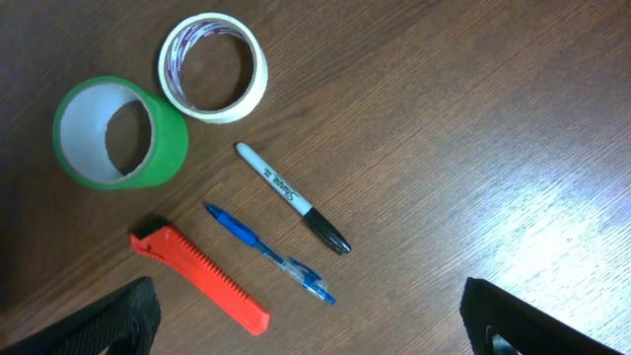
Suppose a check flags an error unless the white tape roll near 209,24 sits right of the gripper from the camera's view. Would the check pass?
No.
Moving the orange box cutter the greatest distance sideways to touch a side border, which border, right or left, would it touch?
Right.
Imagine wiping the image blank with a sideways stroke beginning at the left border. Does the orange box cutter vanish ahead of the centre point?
Yes.
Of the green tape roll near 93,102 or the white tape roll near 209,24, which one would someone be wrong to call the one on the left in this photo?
The white tape roll.
